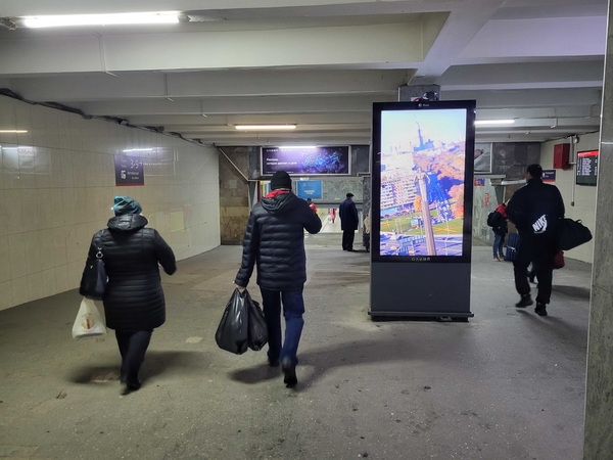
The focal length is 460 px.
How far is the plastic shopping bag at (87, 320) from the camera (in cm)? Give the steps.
Opposite edges: (85, 297), (85, 336)
Real span ≈ 31.5 cm
Span in pixels = 336 - 297 = 39 px
Distance from the camera = focal length * real span / span in pixels = 460 * 31.5 / 39 = 371.5 cm
